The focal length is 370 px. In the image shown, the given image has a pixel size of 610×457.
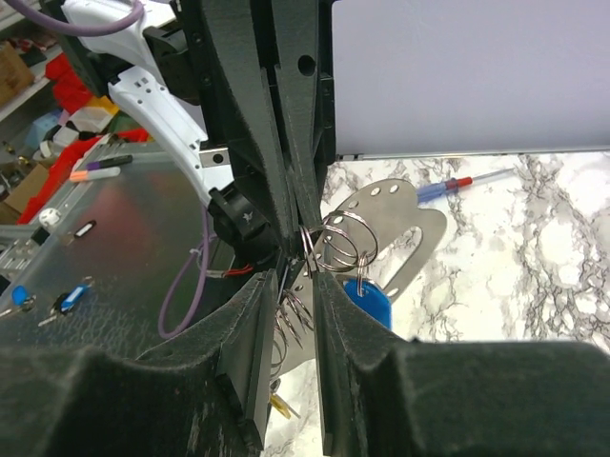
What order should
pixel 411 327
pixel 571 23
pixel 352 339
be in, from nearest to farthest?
pixel 352 339
pixel 411 327
pixel 571 23

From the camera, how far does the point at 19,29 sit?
2.206 meters

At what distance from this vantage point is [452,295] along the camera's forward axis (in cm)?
48.5

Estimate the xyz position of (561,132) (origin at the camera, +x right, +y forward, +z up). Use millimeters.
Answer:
(450, 654, 174)

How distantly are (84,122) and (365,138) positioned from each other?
1.938 meters

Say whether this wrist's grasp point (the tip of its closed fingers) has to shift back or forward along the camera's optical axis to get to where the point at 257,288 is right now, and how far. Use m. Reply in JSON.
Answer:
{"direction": "back", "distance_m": 0.022}

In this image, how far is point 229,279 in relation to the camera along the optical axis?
0.575 metres

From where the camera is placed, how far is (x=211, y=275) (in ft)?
1.918

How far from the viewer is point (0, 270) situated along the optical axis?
68.9 cm

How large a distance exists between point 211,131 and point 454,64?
1.755ft

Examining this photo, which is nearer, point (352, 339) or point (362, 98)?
point (352, 339)

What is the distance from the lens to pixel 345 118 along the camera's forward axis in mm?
714

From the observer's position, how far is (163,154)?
851 millimetres

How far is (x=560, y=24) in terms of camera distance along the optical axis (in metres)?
0.535

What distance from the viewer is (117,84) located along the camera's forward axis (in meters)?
0.461

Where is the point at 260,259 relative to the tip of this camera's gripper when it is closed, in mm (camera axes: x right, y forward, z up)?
(-66, 418, -23)

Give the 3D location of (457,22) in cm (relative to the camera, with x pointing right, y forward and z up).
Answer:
(22.6, 55.7, 31.5)

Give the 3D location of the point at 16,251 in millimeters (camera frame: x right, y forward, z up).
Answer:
(-566, 717, -40)

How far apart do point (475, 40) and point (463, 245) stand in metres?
0.319

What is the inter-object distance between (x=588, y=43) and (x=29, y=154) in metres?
2.588

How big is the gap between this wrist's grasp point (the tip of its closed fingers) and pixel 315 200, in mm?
34

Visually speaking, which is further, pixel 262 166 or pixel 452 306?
pixel 452 306

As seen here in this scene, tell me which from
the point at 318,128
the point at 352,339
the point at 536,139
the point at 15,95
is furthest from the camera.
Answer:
the point at 15,95

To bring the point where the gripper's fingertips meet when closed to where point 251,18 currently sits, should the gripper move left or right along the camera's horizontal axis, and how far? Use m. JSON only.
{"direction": "left", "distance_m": 0.018}

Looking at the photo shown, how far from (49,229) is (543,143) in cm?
96.9

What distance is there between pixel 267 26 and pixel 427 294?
41.1cm

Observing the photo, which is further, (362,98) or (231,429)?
(362,98)
